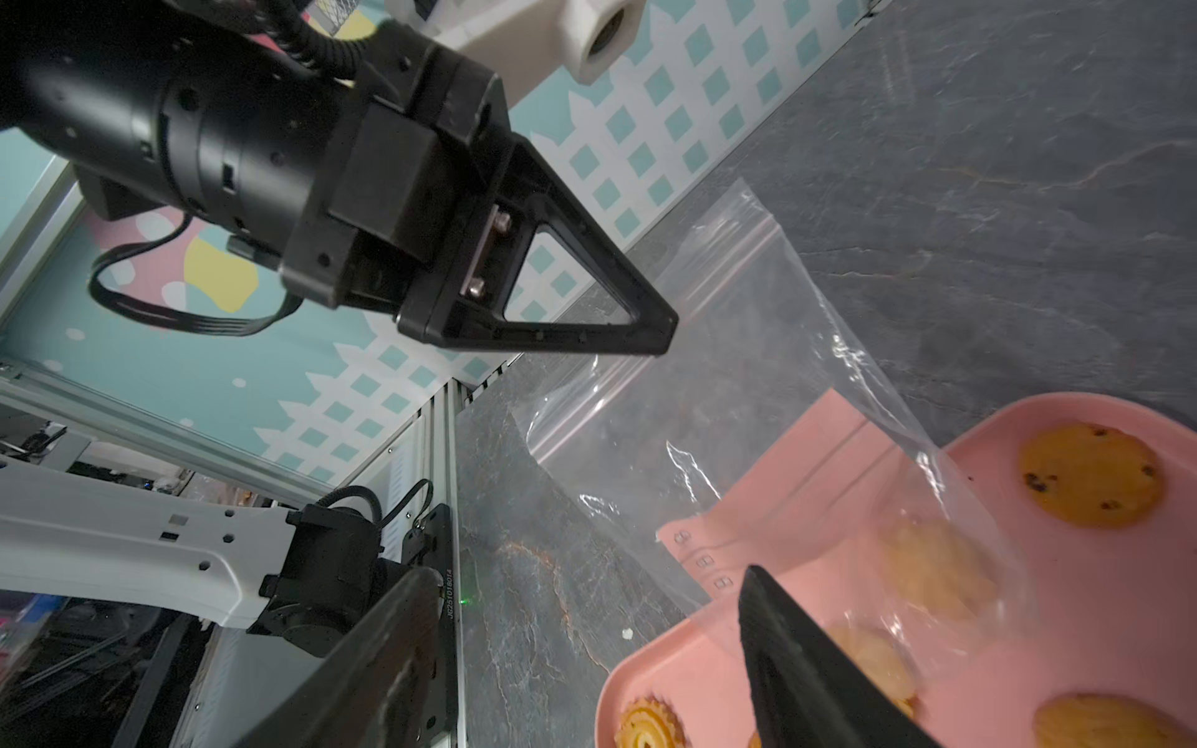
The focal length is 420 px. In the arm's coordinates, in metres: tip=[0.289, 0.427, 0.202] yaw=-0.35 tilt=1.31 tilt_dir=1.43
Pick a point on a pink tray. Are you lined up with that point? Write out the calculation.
Pink tray: at (979, 705)
Spot straight below the gripper: (817, 710)
Offset right in the image ≈ 0.063 m
Offset up in the image ≈ -0.003 m
Image right, in the arm's axes = (cos(yaw), sin(yaw)) = (cos(-0.35), sin(-0.35)) = (0.939, -0.343)
Image up, in the arm's axes = (-sin(yaw), cos(yaw)) = (0.343, 0.939)
Move = offset right * image right + offset up * image up = 0.063 * (0.939, -0.343) + (-0.003) * (0.343, 0.939) = (0.058, -0.024) m
Target = tip + move = (0.289, 0.427) + (0.058, -0.024) = (0.347, 0.403) m
Length of the move = sqrt(0.058^2 + (-0.024)^2) = 0.063 m
Lined up (within 0.02 m)? 0.063 >= 0.02, so no
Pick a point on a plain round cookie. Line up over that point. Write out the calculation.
Plain round cookie: at (1086, 463)
Spot straight below the gripper: (817, 710)
Offset right in the image ≈ 0.141 m
Offset up in the image ≈ 0.069 m
Image right, in the arm's axes = (cos(yaw), sin(yaw)) = (cos(-0.35), sin(-0.35)) = (0.939, -0.343)
Image up, in the arm's axes = (-sin(yaw), cos(yaw)) = (0.343, 0.939)
Move = offset right * image right + offset up * image up = 0.141 * (0.939, -0.343) + 0.069 * (0.343, 0.939) = (0.156, 0.016) m
Target = tip + move = (0.289, 0.427) + (0.156, 0.016) = (0.445, 0.443) m
Length of the move = sqrt(0.156^2 + 0.016^2) = 0.157 m
Lined up before moving (within 0.02 m)? 0.157 >= 0.02, so no
